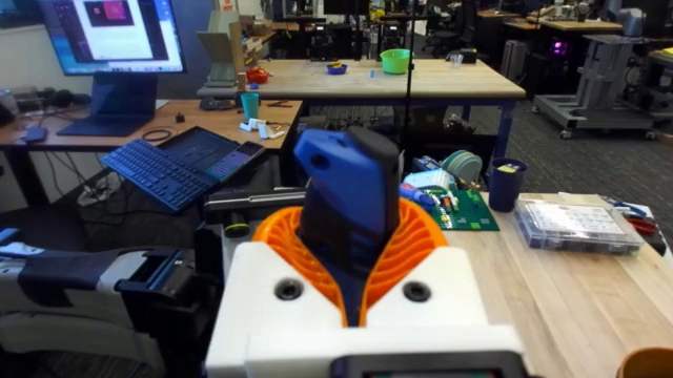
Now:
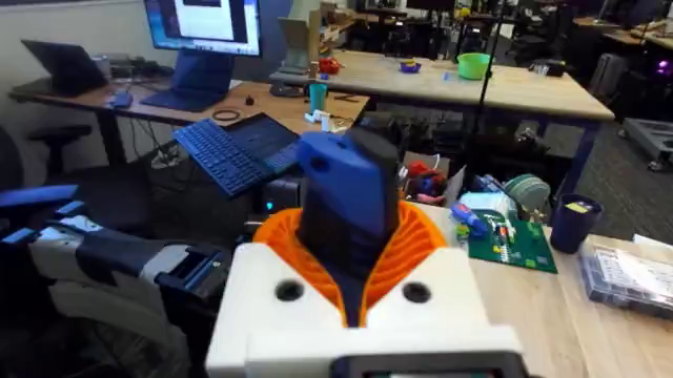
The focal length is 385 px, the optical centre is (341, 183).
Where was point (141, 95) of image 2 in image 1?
[56, 126]
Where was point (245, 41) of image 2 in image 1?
[166, 58]
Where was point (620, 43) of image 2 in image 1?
[520, 29]
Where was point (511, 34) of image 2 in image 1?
[425, 30]
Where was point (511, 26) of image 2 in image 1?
[424, 22]
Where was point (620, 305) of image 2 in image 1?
[555, 246]
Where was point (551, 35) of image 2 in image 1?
[460, 28]
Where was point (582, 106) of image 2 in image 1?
[497, 87]
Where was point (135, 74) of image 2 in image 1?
[46, 105]
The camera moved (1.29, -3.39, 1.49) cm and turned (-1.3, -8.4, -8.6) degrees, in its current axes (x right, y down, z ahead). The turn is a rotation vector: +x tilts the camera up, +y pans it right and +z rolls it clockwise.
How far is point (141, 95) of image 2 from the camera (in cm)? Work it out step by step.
Same point in image 1: (56, 126)
Lens distortion: small
With the camera's turn undone = (56, 126) rotated by (1.3, 8.4, 8.6) degrees = (145, 88)
Parallax in y = 88 - 95 = -7 px, too small to triangulate
Depth ≈ 179.5 cm
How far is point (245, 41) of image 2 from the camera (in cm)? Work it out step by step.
Same point in image 1: (166, 58)
Lens distortion: small
With the camera's turn undone = (166, 58) rotated by (1.3, 8.4, 8.6) degrees = (249, 35)
Parallax in y = 35 - 41 = -6 px, too small to triangulate
Depth ≈ 182.0 cm
